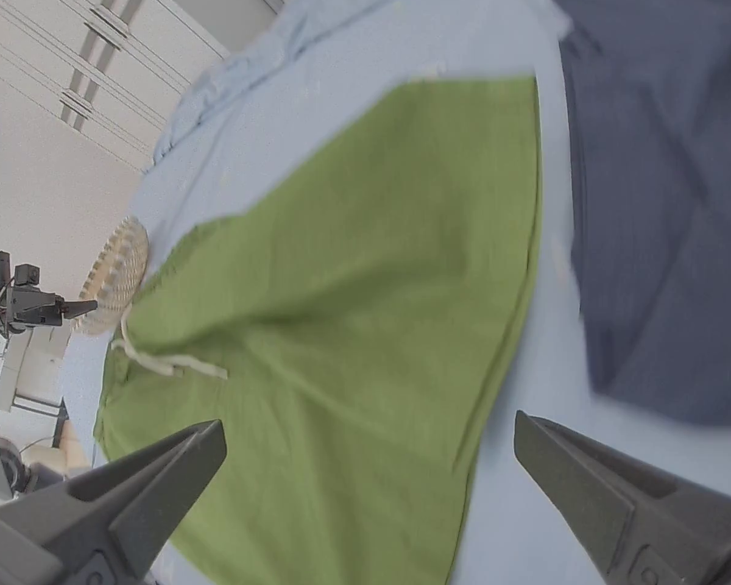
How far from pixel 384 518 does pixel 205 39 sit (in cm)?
165.3

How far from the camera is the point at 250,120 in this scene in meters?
0.55

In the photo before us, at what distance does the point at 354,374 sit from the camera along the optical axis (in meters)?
0.20

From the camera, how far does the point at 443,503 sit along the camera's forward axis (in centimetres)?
14.5

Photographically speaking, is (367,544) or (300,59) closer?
(367,544)

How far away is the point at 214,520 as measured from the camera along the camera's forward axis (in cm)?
20.4

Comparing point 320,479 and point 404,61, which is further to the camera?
point 404,61

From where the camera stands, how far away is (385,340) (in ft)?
0.65

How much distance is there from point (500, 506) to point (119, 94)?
7.320ft

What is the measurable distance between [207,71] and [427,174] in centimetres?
148.1

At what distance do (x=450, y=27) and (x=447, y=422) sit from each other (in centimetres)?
41.4

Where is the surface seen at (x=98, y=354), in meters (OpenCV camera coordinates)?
(-0.615, 0.155, 0.591)

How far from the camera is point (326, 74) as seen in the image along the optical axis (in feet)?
1.41

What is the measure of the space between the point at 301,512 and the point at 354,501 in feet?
0.14

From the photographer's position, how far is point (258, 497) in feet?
0.66

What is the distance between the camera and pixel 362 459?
17.7cm

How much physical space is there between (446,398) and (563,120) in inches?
8.00

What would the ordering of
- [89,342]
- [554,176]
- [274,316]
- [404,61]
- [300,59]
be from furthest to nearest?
[89,342] → [300,59] → [404,61] → [274,316] → [554,176]

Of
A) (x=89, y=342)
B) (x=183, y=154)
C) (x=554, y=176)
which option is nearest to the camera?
(x=554, y=176)

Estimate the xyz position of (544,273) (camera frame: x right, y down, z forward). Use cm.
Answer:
(10.0, -0.9, 16.2)

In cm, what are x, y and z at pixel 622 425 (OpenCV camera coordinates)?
(11.8, 6.3, 11.5)

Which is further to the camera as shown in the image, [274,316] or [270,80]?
[270,80]

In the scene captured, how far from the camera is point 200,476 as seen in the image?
0.07 meters
